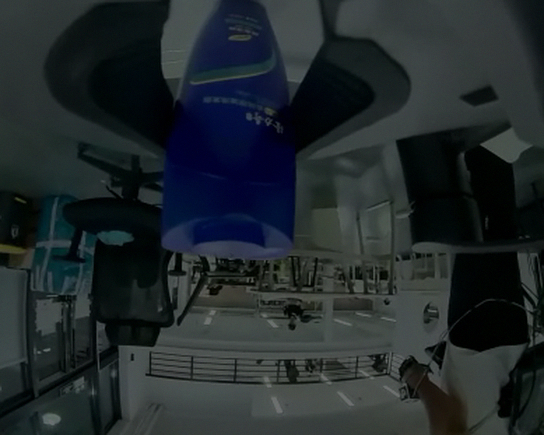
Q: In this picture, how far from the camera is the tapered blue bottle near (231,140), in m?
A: 0.07 m
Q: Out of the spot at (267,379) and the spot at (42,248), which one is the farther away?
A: The spot at (267,379)
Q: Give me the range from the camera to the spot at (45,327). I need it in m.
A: 1.59 m
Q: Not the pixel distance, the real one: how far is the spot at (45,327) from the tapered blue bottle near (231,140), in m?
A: 3.68 m
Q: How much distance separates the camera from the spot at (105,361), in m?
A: 2.70 m
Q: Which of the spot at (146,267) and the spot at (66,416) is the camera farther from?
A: The spot at (66,416)
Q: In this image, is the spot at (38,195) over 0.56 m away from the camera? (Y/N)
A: Y
